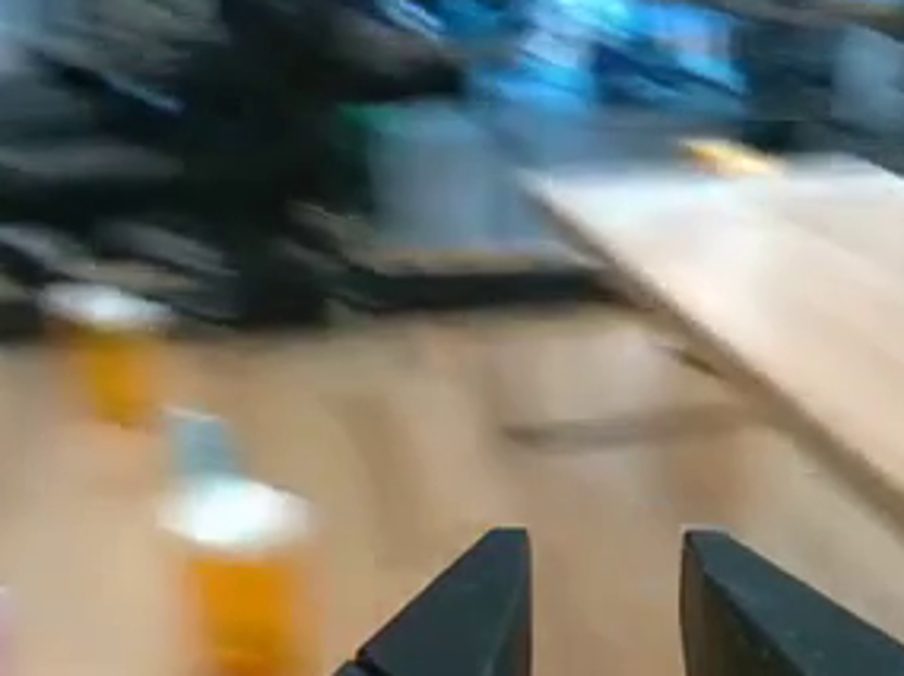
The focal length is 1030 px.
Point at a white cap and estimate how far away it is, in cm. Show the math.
Location: (233, 515)
Edge pixels: (163, 517), (309, 517)
Apparent size = 309 - 163 = 146 px
Real size: about 5.0 cm
Distance = focal length * real size / apparent size = 1030 * 5.0 / 146 = 35.3 cm
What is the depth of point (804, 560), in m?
0.458
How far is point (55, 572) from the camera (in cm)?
43.6
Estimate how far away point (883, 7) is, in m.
4.105
